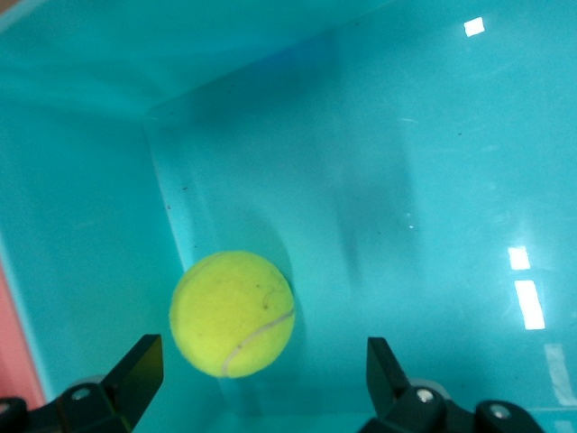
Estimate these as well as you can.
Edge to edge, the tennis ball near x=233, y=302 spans 63 mm.
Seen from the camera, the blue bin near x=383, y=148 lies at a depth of 181 mm.
